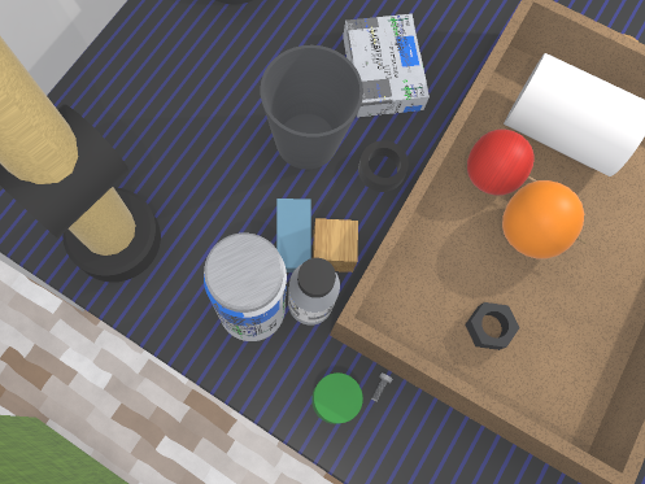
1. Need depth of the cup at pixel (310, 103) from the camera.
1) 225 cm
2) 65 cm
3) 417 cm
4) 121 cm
2) 65 cm
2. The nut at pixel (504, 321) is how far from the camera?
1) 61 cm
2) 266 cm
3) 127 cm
1) 61 cm
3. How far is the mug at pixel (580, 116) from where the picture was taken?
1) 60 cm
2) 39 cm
1) 60 cm
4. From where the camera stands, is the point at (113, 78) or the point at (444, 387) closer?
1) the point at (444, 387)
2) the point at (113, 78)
1) the point at (444, 387)
